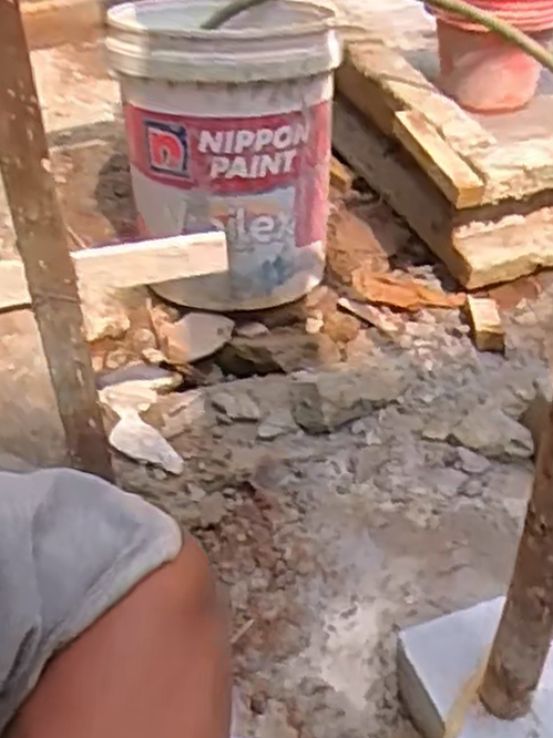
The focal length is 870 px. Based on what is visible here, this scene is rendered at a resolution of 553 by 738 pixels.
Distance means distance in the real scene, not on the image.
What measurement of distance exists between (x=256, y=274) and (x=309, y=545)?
0.40m

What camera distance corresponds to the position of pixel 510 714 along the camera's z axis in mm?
682

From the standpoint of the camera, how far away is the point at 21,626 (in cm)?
28.4

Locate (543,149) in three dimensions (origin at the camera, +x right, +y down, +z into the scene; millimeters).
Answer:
(370, -304, 1191)

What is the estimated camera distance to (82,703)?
0.934 feet

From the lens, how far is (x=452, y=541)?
3.136 feet

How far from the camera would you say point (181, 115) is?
1.06 metres

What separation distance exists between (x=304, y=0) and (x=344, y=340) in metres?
0.45

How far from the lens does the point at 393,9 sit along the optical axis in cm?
202.5

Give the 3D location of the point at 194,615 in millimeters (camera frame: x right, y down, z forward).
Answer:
(-32, 96, 336)

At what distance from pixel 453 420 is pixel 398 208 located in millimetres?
441

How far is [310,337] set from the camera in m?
1.23

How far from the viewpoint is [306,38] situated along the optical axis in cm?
102.7

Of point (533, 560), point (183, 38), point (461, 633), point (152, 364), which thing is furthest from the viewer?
point (152, 364)

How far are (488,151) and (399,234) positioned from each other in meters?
0.25

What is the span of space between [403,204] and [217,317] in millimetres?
389

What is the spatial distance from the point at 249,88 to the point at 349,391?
0.38 metres

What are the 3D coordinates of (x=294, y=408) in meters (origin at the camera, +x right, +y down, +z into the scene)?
(0.023, 0.049, 1.083)

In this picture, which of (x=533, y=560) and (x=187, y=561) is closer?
(x=187, y=561)

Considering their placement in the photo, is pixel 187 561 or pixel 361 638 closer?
pixel 187 561

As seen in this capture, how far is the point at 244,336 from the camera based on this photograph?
47.20 inches

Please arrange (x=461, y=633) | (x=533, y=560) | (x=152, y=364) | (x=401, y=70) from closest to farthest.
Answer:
1. (x=533, y=560)
2. (x=461, y=633)
3. (x=152, y=364)
4. (x=401, y=70)

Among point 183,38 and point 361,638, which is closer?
point 361,638
